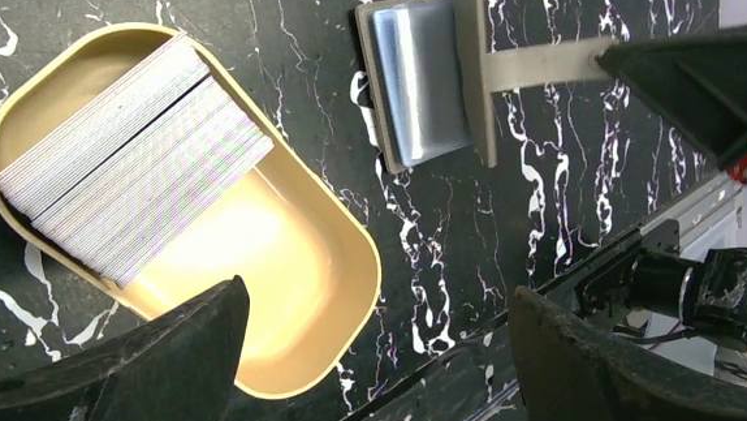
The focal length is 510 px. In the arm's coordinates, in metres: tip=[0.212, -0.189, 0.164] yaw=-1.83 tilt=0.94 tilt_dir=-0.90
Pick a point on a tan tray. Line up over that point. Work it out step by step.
Tan tray: pixel (279, 231)
Going straight down, the gripper lands at: (202, 225)
Offset right in the image ≈ 0.043 m
Offset up in the image ≈ -0.007 m
Image right, in the arm's axes = (cos(yaw), sin(yaw)) = (cos(-1.83), sin(-1.83)) = (-0.256, -0.967)
Image up, in the arm's axes = (-sin(yaw), cos(yaw)) = (0.967, -0.256)
Move = offset right * image right + offset up * image up = 0.043 * (-0.256, -0.967) + (-0.007) * (0.967, -0.256) = (-0.018, -0.040) m
New position = tip + move = (0.212, -0.189) + (-0.018, -0.040) = (0.194, -0.229) m
Length of the move = sqrt((-0.018)^2 + (-0.040)^2) = 0.044 m
Lined up already (within 0.02 m)? 0.044 >= 0.02, so no
